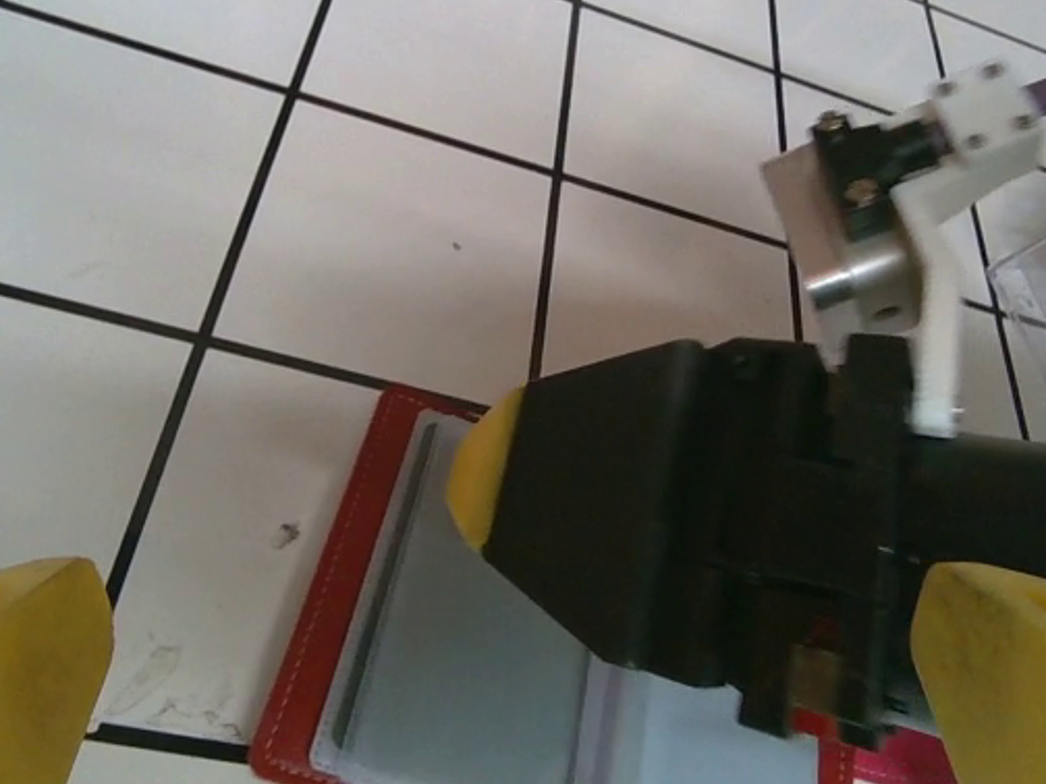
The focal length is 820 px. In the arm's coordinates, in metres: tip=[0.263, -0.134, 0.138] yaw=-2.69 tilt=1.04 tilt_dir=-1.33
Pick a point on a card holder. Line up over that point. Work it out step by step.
Card holder: pixel (432, 641)
Going straight down, the gripper lands at: (336, 701)
Error right in the image ≈ 0.023 m
Error up in the image ≈ 0.015 m
Image right, in the arm's axes = (cos(yaw), sin(yaw)) = (cos(-2.69), sin(-2.69)) = (-0.900, -0.436)
Image up, in the arm's axes = (-sin(yaw), cos(yaw)) = (0.436, -0.900)
Move = error right × image right + error up × image up = 0.023 × (-0.900, -0.436) + 0.015 × (0.436, -0.900) = (-0.014, -0.024) m
Target = tip + move = (0.263, -0.134) + (-0.014, -0.024) = (0.249, -0.158) m
Distance to move = √((-0.014)² + (-0.024)²) = 0.028 m
Already lined up (within 0.02 m)? 0.028 ≥ 0.02, so no
